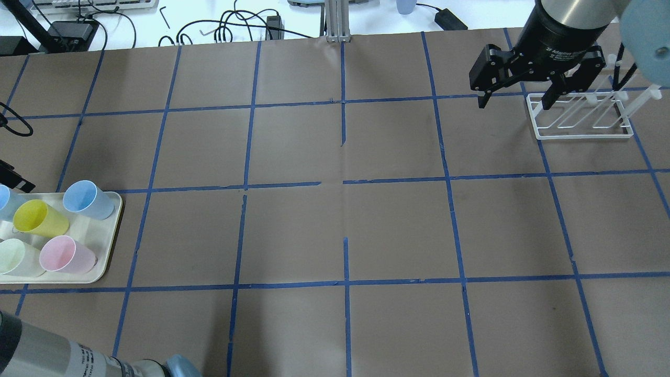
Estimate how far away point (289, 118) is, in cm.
97.1
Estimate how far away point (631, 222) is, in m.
0.805
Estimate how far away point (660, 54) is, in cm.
24.0
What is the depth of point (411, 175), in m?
0.880
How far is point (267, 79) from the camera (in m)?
1.030
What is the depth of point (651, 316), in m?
0.729
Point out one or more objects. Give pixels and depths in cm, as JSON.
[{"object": "black allen key", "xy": [163, 8], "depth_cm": 128.9}, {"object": "blue cup on desk", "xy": [404, 7], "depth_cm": 118.2}, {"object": "black desk power brick", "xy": [444, 18], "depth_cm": 116.6}]
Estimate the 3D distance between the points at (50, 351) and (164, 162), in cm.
61.9
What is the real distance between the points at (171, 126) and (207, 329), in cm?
53.8
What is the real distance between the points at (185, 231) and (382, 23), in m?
0.888
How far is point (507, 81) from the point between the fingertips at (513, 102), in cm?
7.9
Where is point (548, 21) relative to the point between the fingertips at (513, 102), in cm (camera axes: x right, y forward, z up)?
-4.0, -16.0, 4.7
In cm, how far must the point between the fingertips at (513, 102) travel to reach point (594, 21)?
18.7
